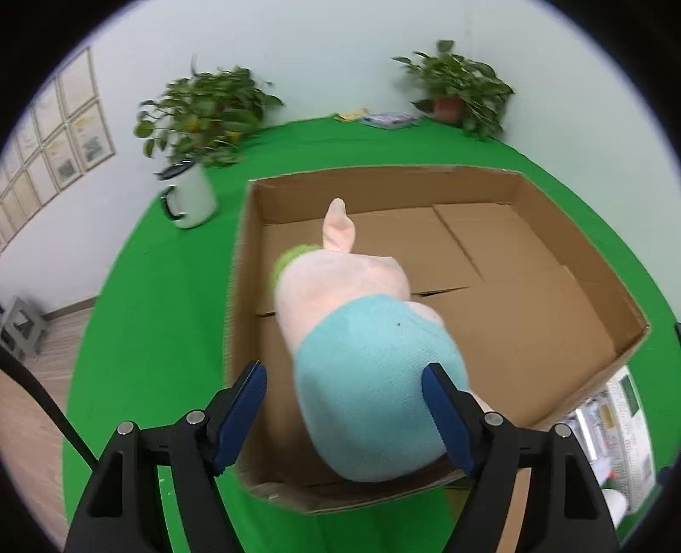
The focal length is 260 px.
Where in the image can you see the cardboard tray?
(574, 272)

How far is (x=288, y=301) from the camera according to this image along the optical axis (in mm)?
162

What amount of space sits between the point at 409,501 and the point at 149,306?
36.7cm

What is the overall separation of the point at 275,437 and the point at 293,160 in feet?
1.935

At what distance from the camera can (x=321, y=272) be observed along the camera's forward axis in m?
0.160

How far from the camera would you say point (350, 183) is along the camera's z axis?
1.128 feet

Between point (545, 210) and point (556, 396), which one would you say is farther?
point (545, 210)

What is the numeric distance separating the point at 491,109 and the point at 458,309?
82.3 centimetres

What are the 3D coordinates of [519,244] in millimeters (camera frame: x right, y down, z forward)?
(260, -75, 323)

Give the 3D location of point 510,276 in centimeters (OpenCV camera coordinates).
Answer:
(21.0, -2.4, 28.3)

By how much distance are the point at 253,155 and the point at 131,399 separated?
67.9cm

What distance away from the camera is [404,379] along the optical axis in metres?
0.111

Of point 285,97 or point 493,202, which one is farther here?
point 285,97

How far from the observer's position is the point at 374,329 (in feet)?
0.400

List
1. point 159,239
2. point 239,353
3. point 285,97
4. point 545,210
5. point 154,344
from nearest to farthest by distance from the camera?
point 239,353, point 154,344, point 545,210, point 159,239, point 285,97

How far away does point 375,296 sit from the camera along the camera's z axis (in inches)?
5.43

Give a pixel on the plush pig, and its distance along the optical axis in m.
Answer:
(366, 361), 0.115 m

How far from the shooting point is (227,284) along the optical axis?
0.983 feet

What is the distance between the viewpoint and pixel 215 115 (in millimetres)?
607
